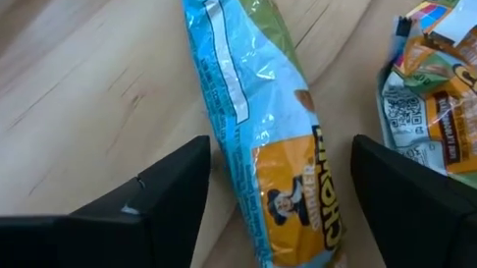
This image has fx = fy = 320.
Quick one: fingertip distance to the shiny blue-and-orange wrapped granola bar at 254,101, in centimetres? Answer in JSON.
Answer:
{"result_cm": 2.9}
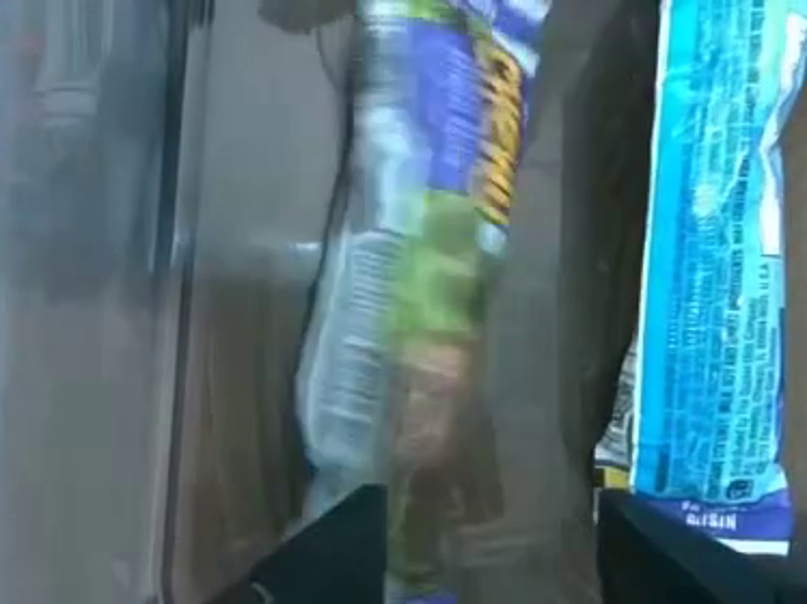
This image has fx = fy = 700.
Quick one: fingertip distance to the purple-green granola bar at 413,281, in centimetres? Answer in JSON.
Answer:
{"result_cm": 4.3}
